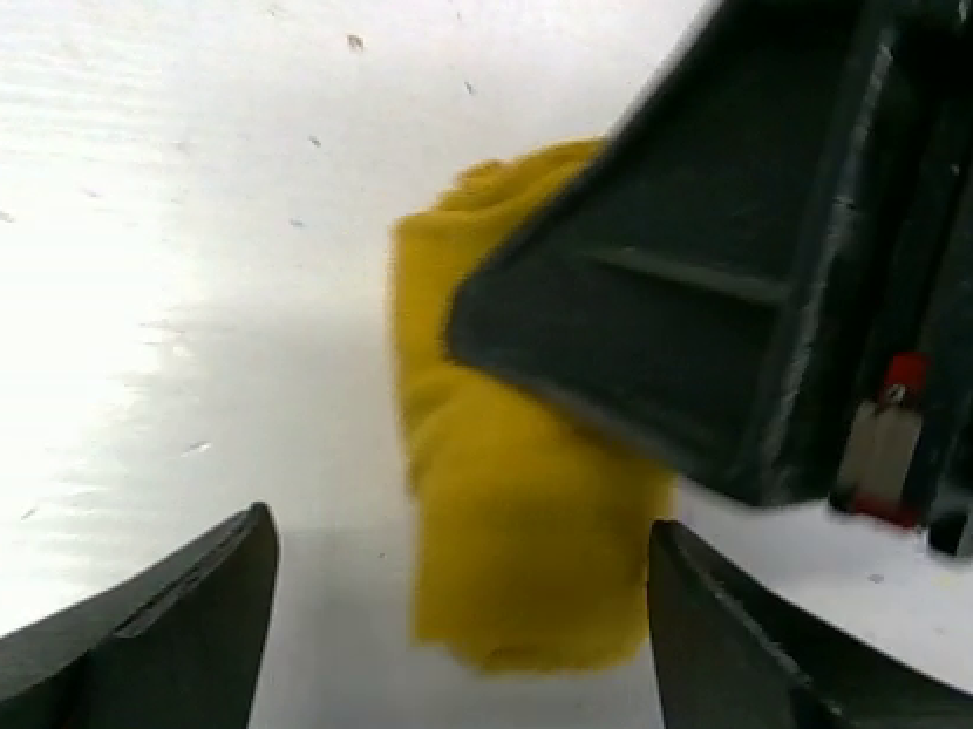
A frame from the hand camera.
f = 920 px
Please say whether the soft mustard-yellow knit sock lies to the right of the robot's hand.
yes
